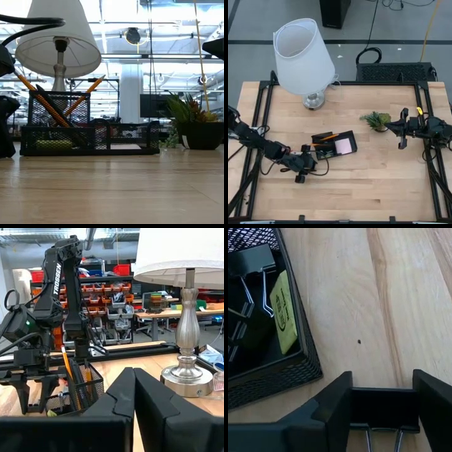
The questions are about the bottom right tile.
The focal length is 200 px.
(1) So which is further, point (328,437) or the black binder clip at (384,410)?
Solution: the black binder clip at (384,410)
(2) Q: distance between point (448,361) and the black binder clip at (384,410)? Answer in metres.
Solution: 0.047 metres
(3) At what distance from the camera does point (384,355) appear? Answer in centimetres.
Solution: 11.3 centimetres
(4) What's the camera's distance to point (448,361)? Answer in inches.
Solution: 4.2 inches
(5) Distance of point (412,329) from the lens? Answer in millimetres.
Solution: 117 millimetres
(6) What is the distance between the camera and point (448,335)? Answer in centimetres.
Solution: 11.3 centimetres
